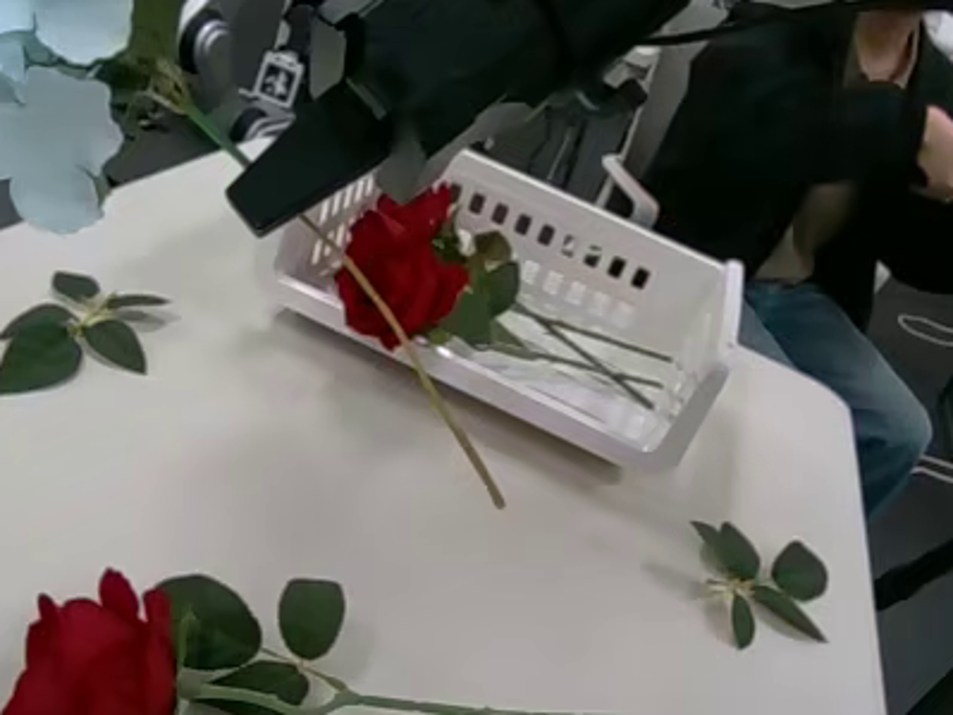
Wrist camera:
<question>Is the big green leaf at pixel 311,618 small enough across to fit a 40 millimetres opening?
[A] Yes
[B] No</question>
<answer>A</answer>
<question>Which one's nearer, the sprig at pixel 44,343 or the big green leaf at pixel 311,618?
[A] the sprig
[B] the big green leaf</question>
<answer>B</answer>
